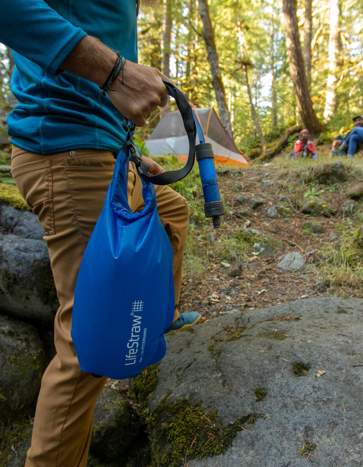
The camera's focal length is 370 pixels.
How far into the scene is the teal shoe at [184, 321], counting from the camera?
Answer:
About 1.019 m.
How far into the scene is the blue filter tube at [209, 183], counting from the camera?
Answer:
About 0.651 m.
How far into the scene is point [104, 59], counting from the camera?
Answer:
About 0.569 m.
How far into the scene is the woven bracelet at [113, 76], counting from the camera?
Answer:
About 0.578 m.
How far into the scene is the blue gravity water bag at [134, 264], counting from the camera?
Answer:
About 0.542 m.
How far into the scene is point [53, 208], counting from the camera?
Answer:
About 0.633 m.
